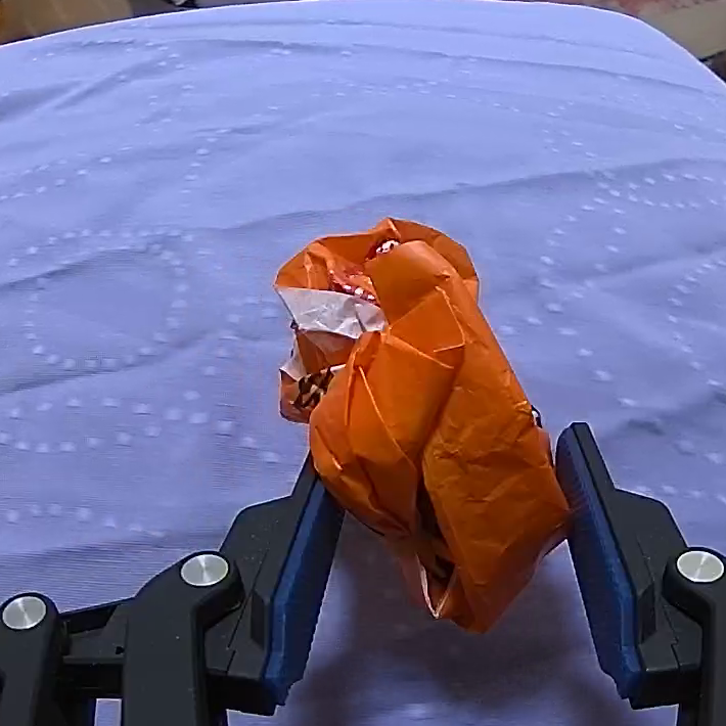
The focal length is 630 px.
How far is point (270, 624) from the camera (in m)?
0.068
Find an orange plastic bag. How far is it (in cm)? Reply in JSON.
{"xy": [427, 440], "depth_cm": 9.6}
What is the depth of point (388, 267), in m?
0.106
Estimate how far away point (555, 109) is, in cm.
28.0
